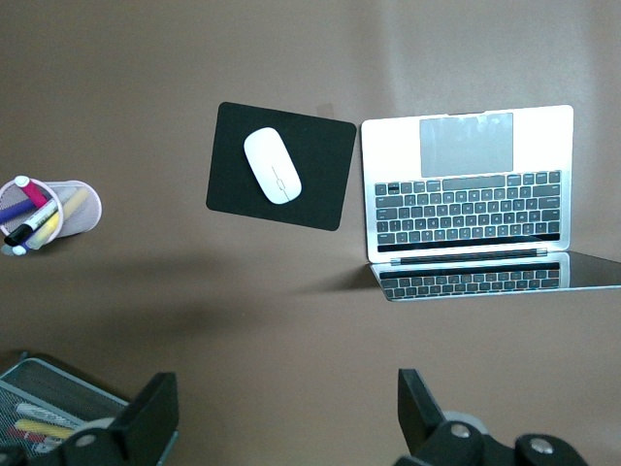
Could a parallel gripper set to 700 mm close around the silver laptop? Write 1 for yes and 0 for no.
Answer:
1
